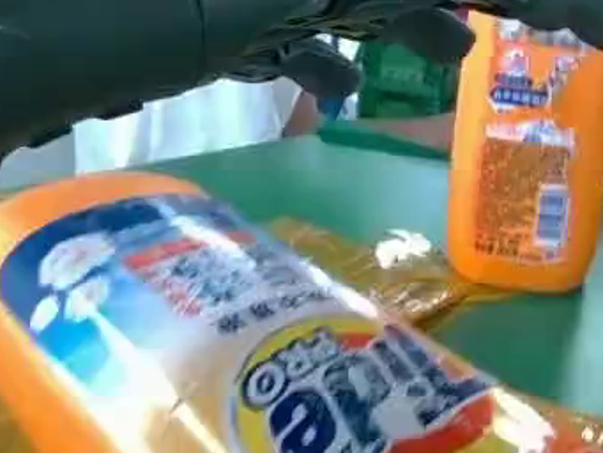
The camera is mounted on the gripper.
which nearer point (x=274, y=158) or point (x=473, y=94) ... point (x=473, y=94)
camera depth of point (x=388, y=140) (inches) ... 26.8
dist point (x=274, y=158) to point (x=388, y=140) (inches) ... 4.5
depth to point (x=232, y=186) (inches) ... 21.3
